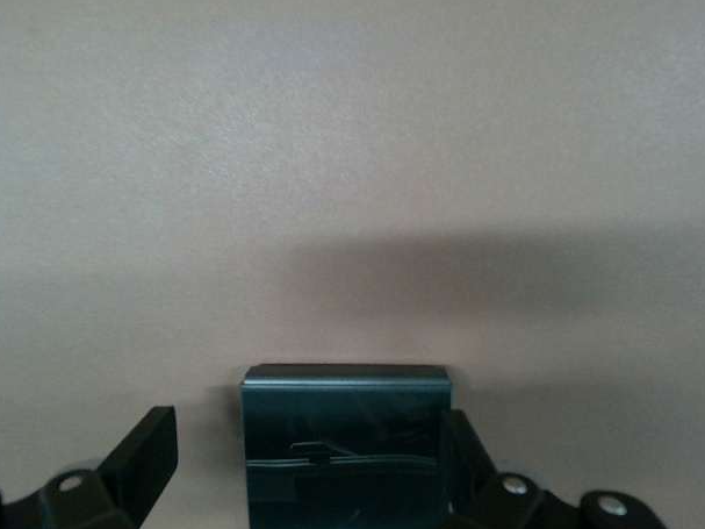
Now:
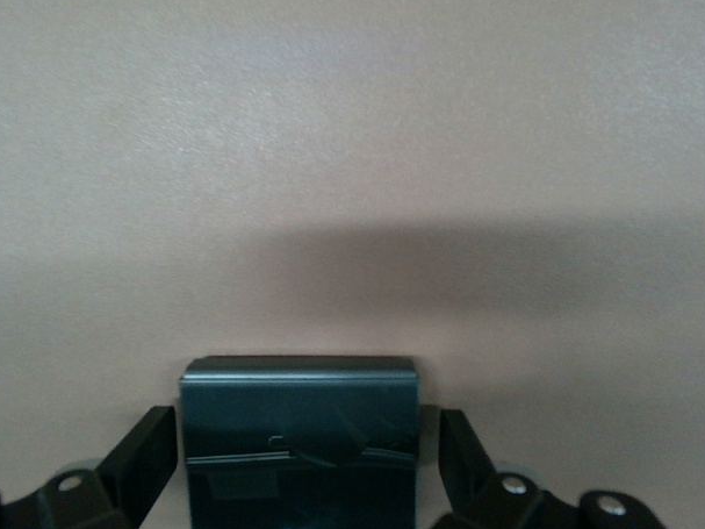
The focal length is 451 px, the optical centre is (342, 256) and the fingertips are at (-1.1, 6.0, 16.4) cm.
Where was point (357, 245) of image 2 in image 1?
[383, 257]
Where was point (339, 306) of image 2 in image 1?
[370, 315]
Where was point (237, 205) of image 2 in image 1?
[262, 215]
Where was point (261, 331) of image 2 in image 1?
[306, 341]
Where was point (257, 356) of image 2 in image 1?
[305, 364]
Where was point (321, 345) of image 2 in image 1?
[362, 354]
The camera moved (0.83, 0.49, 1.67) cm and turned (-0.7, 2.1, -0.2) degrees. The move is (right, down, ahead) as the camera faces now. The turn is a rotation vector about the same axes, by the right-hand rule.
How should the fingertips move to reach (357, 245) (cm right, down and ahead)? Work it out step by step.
In image 1: (383, 257)
Lens distortion: small
With the camera's turn undone = (383, 257) rotated by (0.7, -2.1, 0.2) degrees = (366, 252)
Parallax in x = 366 - 357 = 9 px, too small to triangulate
Depth ~ 14.4 cm
Right of the camera = (x - centre x) * depth / focal length = (357 - 342) * 14.4 / 451 = 0.5 cm
Down from the camera = (y - centre y) * depth / focal length = (245 - 256) * 14.4 / 451 = -0.4 cm
Offset = (right, down, depth) - fingertips = (0.5, -0.4, 14.4) - (-1.1, 6.0, 16.4) = (1.6, -6.4, -2.0) cm
If I closed now, would that point be between the fingertips? no
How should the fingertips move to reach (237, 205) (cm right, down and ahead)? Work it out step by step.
In image 1: (262, 215)
Lens distortion: small
With the camera's turn undone = (262, 215) rotated by (0.7, -2.1, 0.2) degrees = (245, 209)
Parallax in x = 245 - 237 = 8 px, too small to triangulate
Depth ~ 14.4 cm
Right of the camera = (x - centre x) * depth / focal length = (237 - 342) * 14.4 / 451 = -3.4 cm
Down from the camera = (y - centre y) * depth / focal length = (205 - 256) * 14.4 / 451 = -1.6 cm
Offset = (right, down, depth) - fingertips = (-3.4, -1.6, 14.4) - (-1.1, 6.0, 16.4) = (-2.3, -7.6, -2.0) cm
If I closed now, would that point be between the fingertips? no
